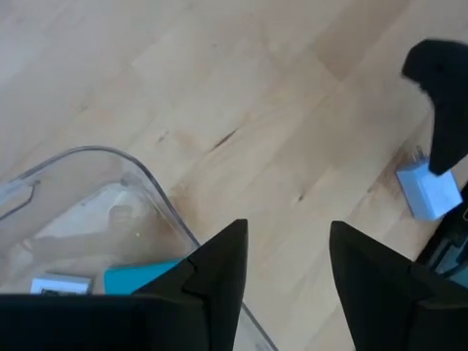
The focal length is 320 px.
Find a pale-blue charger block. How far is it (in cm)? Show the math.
Position in the image: (429, 189)
Edges: (418, 161), (442, 215)
Size in the image = √((442 − 418)² + (215 − 161)²) = 59 px
True size ≈ 5.9 cm
Depth = focal length × true size / size in the image = 320 × 5.9 / 59 = 32.0 cm
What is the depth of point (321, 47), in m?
0.31
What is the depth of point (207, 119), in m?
0.27
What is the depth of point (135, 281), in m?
0.23
